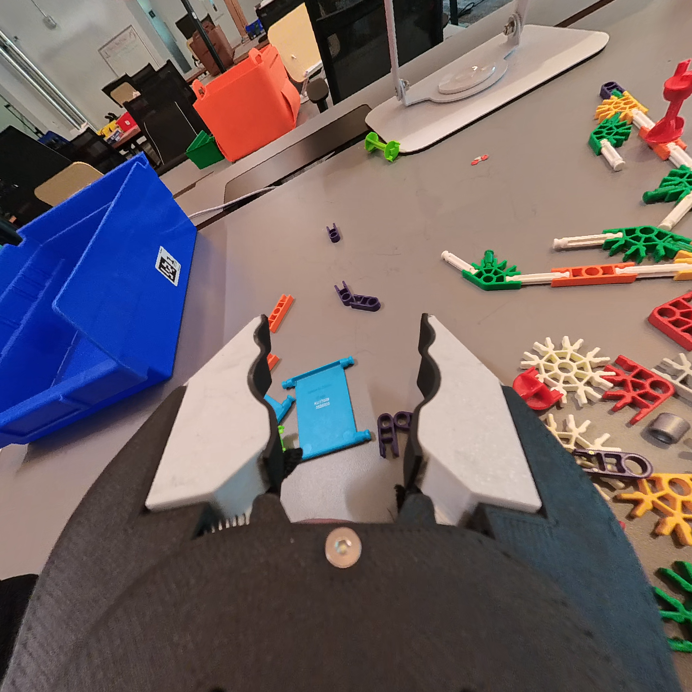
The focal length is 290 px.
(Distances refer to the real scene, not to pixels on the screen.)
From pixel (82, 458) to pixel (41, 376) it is 15.6 cm.
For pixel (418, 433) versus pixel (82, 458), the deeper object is pixel (82, 458).
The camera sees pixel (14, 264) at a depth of 36.3 cm.
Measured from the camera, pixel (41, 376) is 33.5 cm away.
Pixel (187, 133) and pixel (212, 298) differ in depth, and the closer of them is pixel (212, 298).
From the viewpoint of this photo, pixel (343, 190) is 33.0 cm away.
